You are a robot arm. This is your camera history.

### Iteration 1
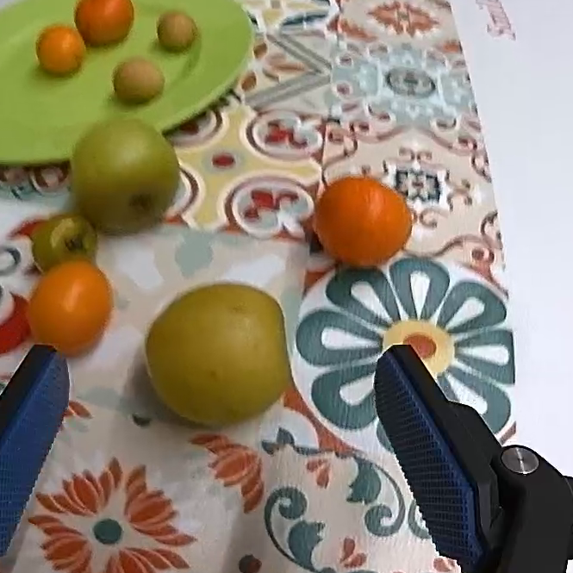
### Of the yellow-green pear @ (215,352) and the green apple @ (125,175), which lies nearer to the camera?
the yellow-green pear

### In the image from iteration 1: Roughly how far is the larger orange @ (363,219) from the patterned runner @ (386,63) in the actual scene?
~16.9 centimetres


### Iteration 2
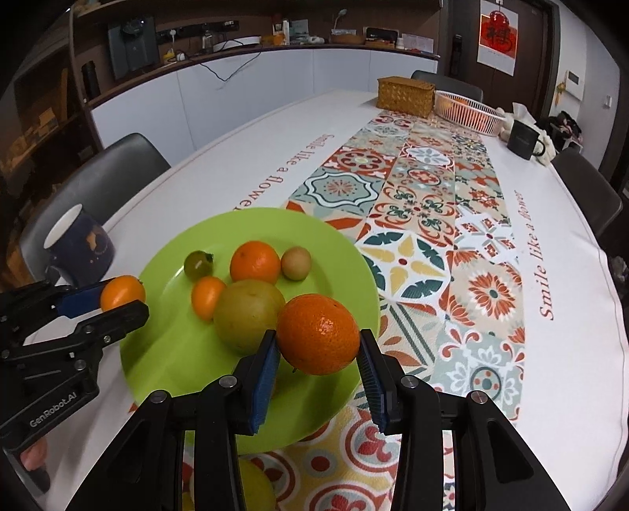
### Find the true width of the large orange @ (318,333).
~3.6 centimetres

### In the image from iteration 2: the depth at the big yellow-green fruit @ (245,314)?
~13.4 centimetres

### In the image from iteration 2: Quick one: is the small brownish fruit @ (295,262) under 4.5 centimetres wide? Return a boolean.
true

